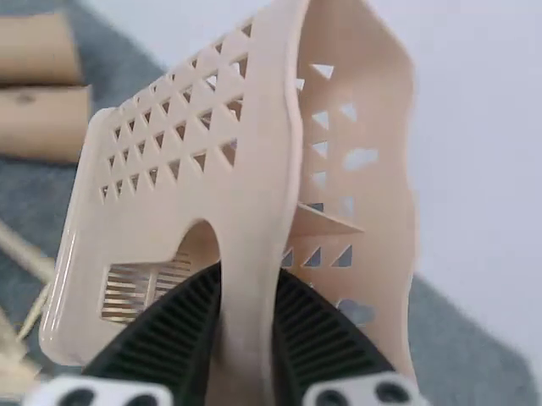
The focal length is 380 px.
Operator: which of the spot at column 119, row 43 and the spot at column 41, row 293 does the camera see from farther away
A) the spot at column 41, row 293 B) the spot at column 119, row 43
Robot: B)
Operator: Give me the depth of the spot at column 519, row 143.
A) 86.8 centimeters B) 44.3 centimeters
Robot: B)
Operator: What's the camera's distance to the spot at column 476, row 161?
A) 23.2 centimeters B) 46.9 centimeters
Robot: B)
